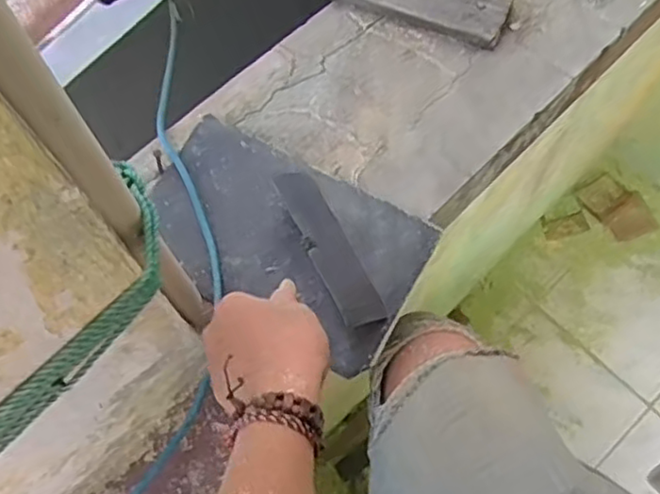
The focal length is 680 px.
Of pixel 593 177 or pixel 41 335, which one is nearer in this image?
pixel 41 335

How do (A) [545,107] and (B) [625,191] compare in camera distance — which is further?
(B) [625,191]

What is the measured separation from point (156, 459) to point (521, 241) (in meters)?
1.143

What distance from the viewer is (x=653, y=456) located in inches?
51.09

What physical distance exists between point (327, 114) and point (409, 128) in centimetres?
7.3

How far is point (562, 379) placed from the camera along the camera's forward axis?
1.379 metres

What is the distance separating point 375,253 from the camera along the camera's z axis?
0.533m

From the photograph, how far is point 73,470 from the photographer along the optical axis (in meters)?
0.451

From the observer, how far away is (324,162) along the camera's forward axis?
22.66 inches

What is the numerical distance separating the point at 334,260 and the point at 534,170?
655 mm

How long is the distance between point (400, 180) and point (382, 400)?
7.14 inches

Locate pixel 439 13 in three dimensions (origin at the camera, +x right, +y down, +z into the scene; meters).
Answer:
(0.100, -0.213, 0.617)

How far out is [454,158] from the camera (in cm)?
57.9

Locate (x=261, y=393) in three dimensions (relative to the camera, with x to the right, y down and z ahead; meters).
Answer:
(-0.035, 0.075, 0.346)

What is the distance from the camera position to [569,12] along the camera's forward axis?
63.2cm

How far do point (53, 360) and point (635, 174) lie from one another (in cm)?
145.1

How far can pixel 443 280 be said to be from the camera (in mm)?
1110

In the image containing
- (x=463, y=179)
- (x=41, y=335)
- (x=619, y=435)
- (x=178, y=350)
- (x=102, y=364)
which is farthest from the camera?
(x=619, y=435)

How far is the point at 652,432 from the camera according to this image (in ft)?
4.309

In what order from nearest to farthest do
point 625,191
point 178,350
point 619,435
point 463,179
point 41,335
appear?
point 41,335 → point 178,350 → point 463,179 → point 619,435 → point 625,191

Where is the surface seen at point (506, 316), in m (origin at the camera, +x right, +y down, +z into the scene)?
(0.371, 0.146, 1.418)

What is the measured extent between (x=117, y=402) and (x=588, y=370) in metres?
1.165

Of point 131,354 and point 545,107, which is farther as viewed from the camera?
point 545,107
